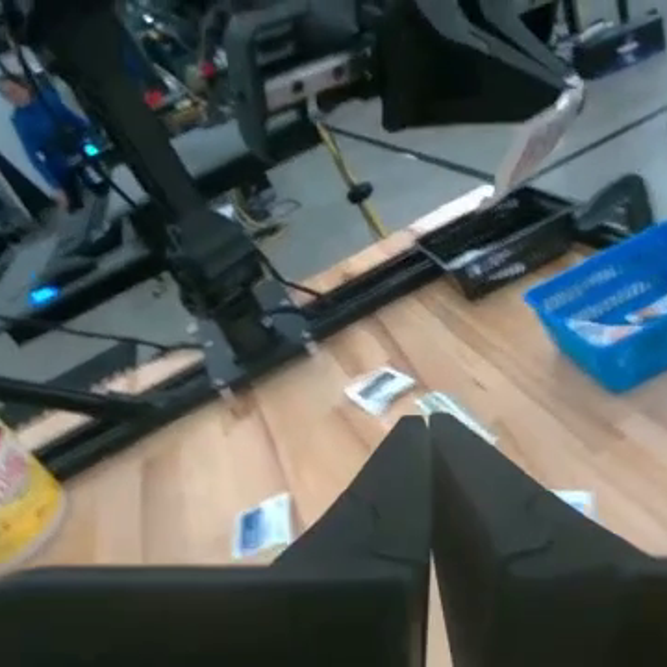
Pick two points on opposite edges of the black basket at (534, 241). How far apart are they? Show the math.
True size ≈ 14.8 cm
Opposite edges: (444, 270), (572, 206)
Size in the image = √((572 − 444)² + (270 − 206)²) = 143 px
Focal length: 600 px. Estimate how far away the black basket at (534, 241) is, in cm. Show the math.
Depth = focal length × true size / size in the image = 600 × 14.8 / 143 = 62.1 cm
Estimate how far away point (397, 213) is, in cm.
330.7
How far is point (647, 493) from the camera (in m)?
0.37
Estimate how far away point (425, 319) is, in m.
0.65
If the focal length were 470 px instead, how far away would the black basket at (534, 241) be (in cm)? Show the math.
Depth = focal length × true size / size in the image = 470 × 14.8 / 143 = 48.6 cm
